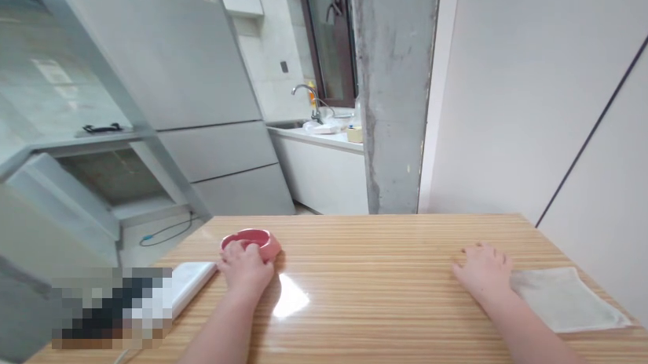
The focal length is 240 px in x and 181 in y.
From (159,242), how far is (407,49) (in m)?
2.322

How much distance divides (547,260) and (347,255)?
40.9 cm

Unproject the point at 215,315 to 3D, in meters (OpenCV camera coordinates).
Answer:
(-0.154, 0.251, 0.346)

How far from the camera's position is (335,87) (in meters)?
2.108

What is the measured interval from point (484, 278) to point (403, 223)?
291 mm

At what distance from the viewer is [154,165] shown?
2.006m

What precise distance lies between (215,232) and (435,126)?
71.5cm

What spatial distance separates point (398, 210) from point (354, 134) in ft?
1.630

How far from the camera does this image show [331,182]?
70.01 inches

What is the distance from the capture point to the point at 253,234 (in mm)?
534

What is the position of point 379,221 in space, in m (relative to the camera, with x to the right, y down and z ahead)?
(0.142, 0.132, 0.601)

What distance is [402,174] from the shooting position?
0.814 meters

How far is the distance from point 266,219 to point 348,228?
10.15 inches

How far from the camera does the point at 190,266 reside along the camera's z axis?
516mm

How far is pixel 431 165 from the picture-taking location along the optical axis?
2.516 feet

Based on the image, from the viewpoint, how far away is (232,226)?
2.293ft

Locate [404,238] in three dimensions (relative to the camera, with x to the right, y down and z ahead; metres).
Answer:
(0.184, 0.169, 0.517)

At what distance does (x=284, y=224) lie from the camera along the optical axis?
659 millimetres
